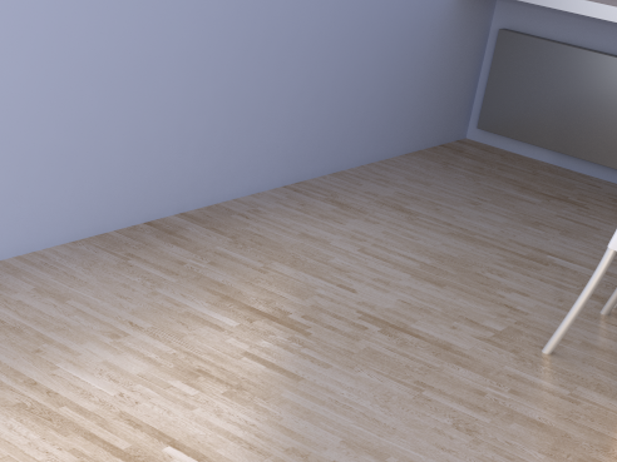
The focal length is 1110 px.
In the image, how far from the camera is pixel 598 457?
2.78 meters

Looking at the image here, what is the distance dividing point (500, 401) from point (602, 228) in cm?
188

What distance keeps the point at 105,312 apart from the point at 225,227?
91 centimetres

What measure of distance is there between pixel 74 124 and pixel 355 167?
1.80 m

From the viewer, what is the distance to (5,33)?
3.08 metres

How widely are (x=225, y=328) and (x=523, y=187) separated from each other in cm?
235

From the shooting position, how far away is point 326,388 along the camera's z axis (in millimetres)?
2886

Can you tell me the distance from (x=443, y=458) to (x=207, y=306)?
933 millimetres

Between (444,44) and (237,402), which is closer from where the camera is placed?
(237,402)

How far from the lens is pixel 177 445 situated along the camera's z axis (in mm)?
2499

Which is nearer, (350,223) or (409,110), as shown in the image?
(350,223)

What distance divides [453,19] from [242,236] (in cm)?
194

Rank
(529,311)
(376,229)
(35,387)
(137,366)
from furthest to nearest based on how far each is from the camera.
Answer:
(376,229)
(529,311)
(137,366)
(35,387)

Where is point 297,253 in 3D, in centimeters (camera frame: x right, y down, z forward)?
(-4, 8, 380)

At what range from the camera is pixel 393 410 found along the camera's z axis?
9.30ft

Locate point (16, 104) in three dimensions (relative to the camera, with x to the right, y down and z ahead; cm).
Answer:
(-84, -37, 319)

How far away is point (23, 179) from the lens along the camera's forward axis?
3.31 m

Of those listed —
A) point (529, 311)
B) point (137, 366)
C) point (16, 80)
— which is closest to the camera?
point (137, 366)

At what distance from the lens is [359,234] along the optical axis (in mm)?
4094

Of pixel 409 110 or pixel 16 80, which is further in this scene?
pixel 409 110

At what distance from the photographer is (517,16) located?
18.2 feet

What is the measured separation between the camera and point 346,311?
11.1ft

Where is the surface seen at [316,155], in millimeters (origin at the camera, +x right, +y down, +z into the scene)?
(32, -312, 4653)
